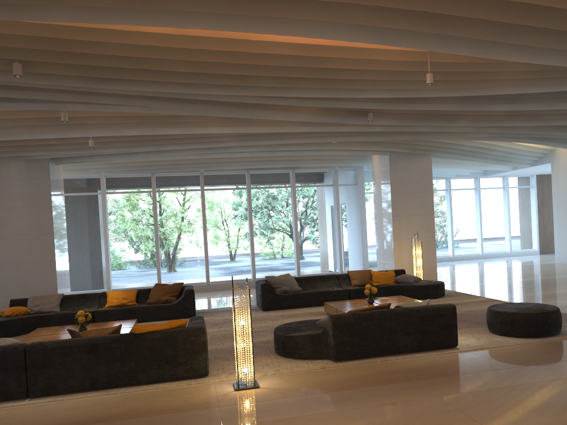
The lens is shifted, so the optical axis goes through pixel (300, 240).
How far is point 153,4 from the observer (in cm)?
419

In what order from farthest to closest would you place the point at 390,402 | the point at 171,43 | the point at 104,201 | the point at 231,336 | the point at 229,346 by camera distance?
the point at 104,201 → the point at 231,336 → the point at 229,346 → the point at 171,43 → the point at 390,402

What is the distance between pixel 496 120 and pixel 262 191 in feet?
24.2

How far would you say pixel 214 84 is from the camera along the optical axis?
6.52 m

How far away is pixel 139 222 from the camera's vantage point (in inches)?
560

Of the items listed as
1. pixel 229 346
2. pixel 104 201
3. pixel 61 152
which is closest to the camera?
pixel 229 346

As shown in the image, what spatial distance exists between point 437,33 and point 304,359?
4091mm

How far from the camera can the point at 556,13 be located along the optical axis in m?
5.35

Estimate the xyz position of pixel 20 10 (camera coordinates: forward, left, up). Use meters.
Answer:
(4.08, 2.33, 1.91)

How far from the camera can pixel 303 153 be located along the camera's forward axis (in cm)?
1223

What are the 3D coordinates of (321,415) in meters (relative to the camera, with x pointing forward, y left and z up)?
(4.30, -0.19, -1.53)

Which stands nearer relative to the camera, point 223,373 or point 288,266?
point 223,373

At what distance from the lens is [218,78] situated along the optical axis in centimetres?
637

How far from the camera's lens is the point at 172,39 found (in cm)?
569

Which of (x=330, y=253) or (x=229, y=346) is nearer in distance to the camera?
(x=229, y=346)

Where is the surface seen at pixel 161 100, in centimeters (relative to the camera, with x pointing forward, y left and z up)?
(700, 198, 200)

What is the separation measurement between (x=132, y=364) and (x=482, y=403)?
3601 mm

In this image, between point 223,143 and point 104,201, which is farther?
point 104,201

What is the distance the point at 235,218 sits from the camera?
14.9 m

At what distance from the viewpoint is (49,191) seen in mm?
11239

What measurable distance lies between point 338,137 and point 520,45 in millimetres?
4872

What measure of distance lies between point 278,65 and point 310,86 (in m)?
0.64

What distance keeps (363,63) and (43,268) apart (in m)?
8.70
